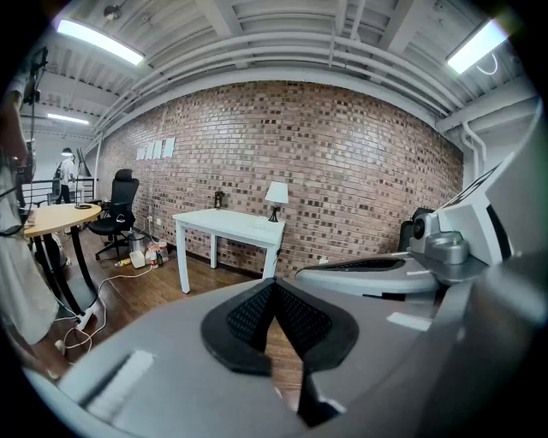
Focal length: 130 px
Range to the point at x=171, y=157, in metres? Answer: Approx. 1.454 metres.
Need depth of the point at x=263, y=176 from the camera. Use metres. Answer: Approx. 1.311 metres.
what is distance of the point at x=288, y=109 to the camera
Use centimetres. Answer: Approx. 117.3 centimetres.
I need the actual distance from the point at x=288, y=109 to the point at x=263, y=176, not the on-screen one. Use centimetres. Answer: Approx. 81.7 centimetres.
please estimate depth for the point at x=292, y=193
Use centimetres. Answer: Approx. 129.0 centimetres.
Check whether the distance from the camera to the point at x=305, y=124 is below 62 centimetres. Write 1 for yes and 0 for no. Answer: 0
